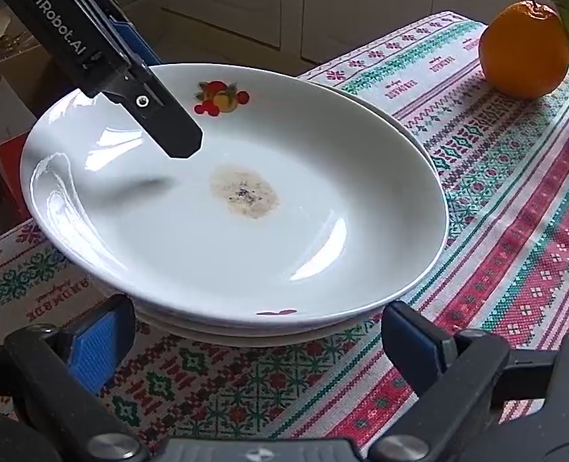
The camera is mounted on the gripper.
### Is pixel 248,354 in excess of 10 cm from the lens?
yes

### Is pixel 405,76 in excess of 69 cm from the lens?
no

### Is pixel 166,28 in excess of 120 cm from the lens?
yes

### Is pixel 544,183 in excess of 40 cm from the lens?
no

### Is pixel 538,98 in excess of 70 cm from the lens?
no

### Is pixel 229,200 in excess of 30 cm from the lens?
no

